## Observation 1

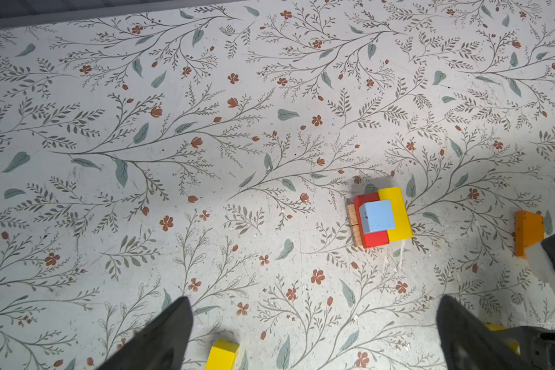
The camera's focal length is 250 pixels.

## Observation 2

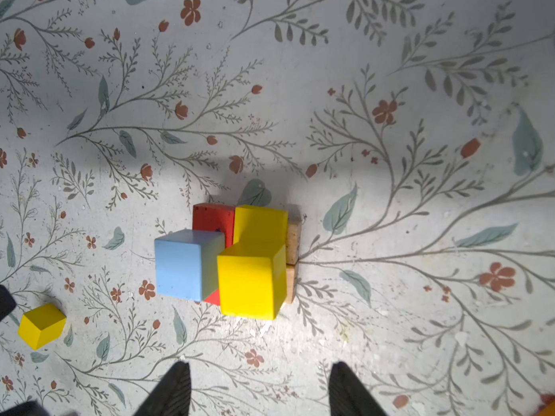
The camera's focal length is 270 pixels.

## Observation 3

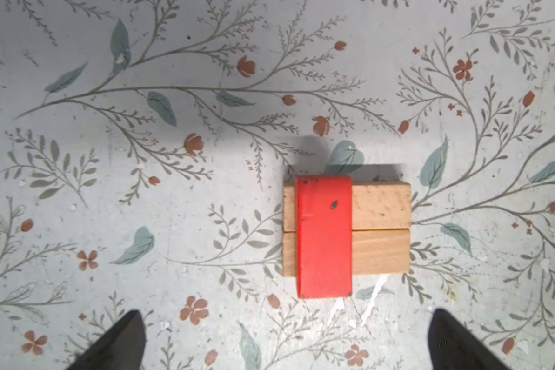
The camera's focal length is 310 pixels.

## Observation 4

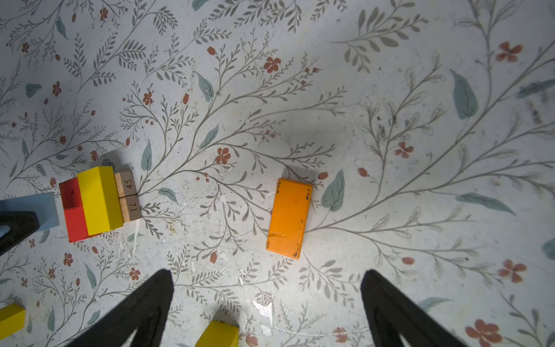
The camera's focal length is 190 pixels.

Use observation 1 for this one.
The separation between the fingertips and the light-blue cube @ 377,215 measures 19.2 cm.
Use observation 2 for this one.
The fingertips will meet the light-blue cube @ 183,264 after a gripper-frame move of 3.9 cm left, 0.5 cm up and 5.7 cm forward.
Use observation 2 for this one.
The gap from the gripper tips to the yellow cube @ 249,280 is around 4.4 cm.
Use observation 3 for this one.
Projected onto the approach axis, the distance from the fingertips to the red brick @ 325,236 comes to 6.7 cm.
